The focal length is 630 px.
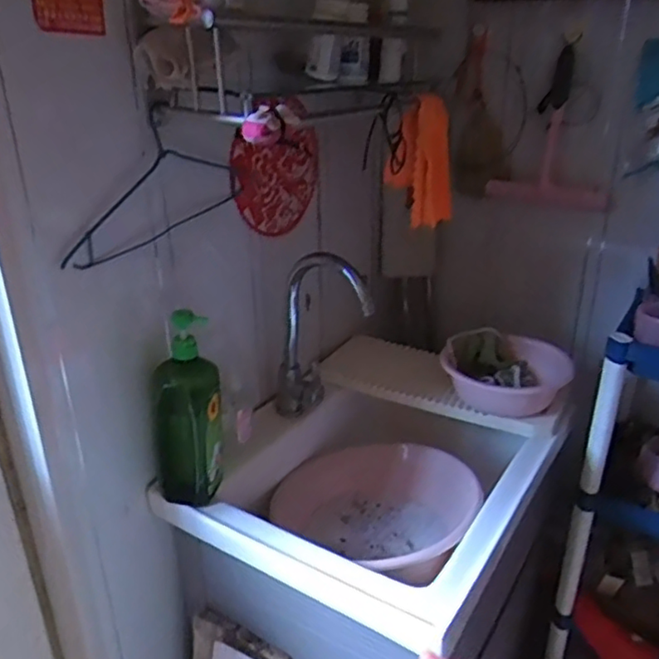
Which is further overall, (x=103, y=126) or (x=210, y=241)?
(x=210, y=241)

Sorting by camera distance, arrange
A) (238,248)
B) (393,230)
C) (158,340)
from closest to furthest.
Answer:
(158,340) → (238,248) → (393,230)

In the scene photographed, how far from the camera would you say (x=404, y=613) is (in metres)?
0.730

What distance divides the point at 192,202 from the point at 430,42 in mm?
655

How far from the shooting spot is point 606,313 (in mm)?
1309

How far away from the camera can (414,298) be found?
1495mm

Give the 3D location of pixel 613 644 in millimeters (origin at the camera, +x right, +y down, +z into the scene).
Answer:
(530, 587, 1168)

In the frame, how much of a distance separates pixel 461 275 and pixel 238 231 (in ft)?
2.009

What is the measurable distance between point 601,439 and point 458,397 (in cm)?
25.4

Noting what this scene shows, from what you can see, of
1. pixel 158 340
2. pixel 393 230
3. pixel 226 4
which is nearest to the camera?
pixel 226 4

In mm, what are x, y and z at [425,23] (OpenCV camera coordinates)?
(186, -592, 1214)

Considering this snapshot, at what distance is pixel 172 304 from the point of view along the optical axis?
0.922 meters

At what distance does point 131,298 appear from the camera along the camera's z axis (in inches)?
33.85

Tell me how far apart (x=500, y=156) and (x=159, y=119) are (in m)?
0.779

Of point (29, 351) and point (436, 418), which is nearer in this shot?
point (29, 351)

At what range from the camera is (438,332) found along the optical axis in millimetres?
1510

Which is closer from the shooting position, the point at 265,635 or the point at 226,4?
the point at 226,4

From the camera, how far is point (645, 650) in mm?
1149

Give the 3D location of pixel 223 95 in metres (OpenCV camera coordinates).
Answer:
(-0.127, -0.280, 0.752)

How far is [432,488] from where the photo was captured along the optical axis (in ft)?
3.556

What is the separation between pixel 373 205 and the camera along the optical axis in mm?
1348

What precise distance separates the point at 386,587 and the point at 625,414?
2.633 ft

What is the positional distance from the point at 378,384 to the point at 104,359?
536 millimetres
